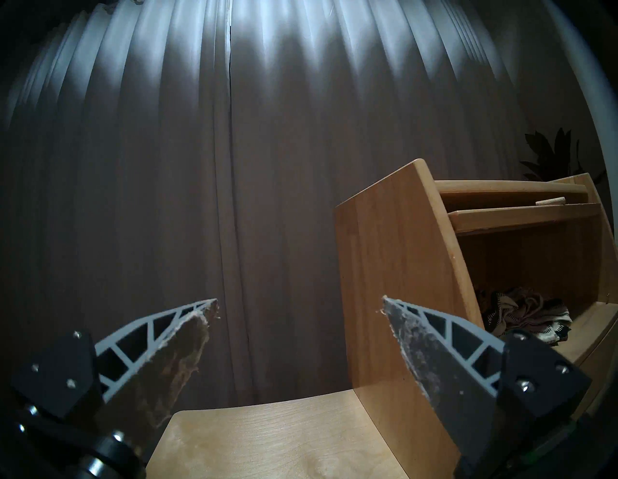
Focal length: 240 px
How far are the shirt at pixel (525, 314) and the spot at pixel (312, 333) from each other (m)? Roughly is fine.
Around 0.80 metres

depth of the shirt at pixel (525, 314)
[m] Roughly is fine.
Around 0.26 metres

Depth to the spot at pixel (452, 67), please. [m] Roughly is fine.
Around 1.24 metres

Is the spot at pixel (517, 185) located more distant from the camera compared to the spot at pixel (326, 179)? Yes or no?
No

